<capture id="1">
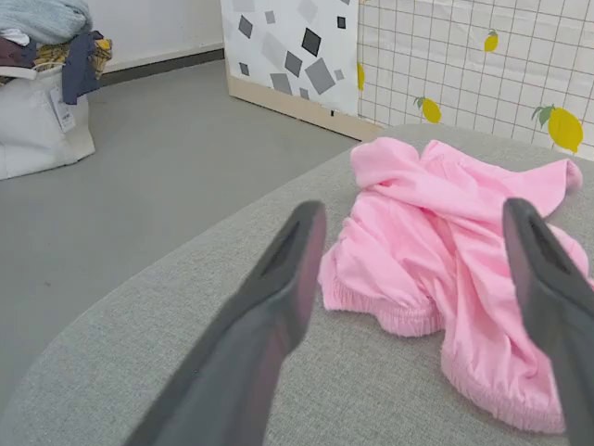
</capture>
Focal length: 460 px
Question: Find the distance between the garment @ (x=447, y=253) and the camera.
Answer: 10.4 in

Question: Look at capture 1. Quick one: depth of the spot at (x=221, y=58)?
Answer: 81.0 in

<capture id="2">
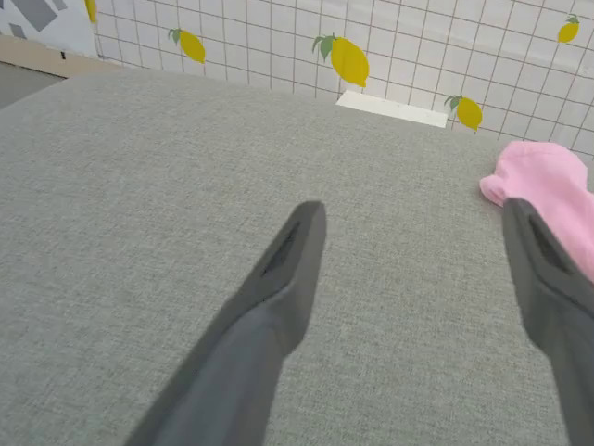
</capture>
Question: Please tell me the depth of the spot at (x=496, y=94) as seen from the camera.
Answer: 31.7 in

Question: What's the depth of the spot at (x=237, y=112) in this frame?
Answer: 15.3 in

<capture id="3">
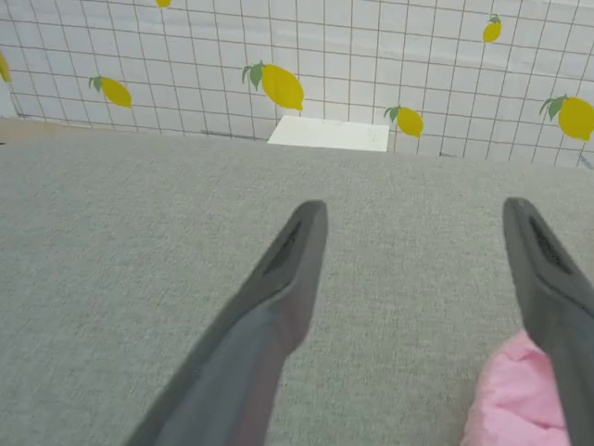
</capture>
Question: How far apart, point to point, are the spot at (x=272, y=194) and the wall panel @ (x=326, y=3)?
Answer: 22.2 in

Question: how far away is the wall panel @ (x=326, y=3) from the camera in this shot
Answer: 30.6 in

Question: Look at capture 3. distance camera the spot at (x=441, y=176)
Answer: 14.5 in

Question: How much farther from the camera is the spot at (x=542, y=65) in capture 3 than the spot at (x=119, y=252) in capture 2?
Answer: 19.1 in

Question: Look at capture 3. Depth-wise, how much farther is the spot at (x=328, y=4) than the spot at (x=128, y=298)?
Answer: 19.6 in

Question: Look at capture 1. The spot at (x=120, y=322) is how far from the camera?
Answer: 13.4 in

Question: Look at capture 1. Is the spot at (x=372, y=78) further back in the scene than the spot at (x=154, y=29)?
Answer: nope

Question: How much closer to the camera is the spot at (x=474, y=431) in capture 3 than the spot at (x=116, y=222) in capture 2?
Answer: 4.4 in

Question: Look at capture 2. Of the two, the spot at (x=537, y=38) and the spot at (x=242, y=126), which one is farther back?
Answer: the spot at (x=537, y=38)

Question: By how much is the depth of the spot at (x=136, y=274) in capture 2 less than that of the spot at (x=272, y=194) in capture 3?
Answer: 4.1 in

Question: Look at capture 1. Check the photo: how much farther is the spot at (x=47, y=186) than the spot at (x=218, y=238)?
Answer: 34.3 in

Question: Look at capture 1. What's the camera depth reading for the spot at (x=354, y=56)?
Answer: 47.3 in

